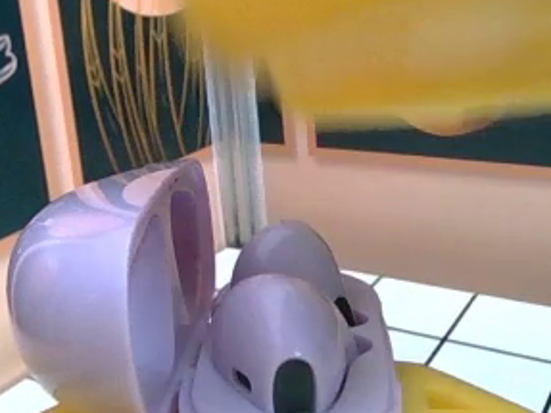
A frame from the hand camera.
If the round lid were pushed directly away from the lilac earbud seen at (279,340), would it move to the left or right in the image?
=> left
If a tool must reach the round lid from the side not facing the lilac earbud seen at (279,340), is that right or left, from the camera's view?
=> left
